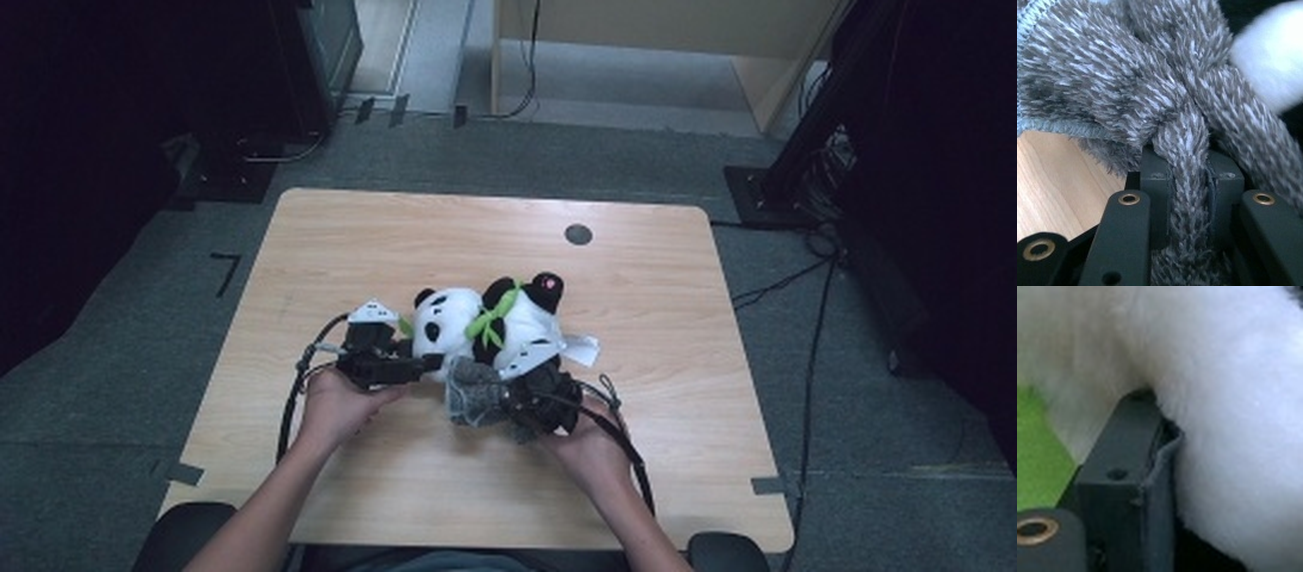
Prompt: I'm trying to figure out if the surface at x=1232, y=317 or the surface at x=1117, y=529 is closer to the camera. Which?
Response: the surface at x=1117, y=529

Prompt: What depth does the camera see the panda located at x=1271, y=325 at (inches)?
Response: 3.8 inches

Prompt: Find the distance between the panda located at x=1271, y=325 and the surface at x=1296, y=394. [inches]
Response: 0.5 inches

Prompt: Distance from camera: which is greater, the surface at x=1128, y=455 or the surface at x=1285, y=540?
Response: the surface at x=1285, y=540

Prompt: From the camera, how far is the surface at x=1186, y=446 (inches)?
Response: 3.7 inches

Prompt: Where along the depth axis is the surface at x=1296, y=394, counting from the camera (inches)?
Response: 3.8 inches

